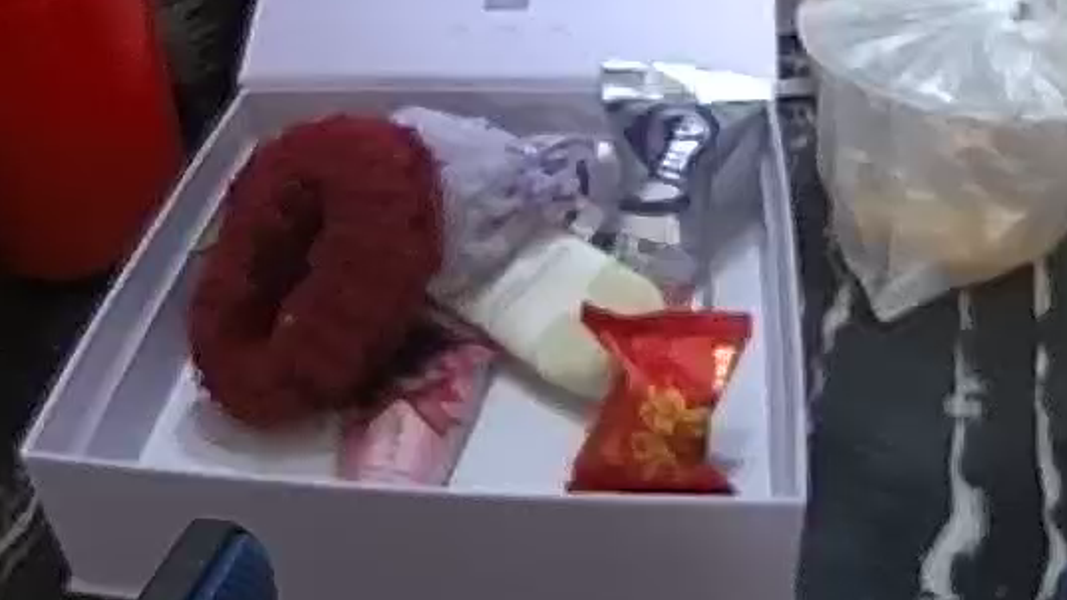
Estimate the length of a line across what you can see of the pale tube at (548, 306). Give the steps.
Real size ≈ 4.7 cm
Endpoints: (516, 356), (590, 245)
Size in pixels = sqrt((590 - 516)^2 + (356 - 245)^2) = 133 px
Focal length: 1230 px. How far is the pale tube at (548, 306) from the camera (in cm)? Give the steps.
Distance from the camera = focal length * real size / size in pixels = 1230 * 4.7 / 133 = 43.5 cm
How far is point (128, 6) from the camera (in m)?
0.442
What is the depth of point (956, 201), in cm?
43.9
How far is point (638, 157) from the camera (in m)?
0.469
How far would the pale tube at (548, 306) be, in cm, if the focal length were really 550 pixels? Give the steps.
Distance from the camera = focal length * real size / size in pixels = 550 * 4.7 / 133 = 19.4 cm
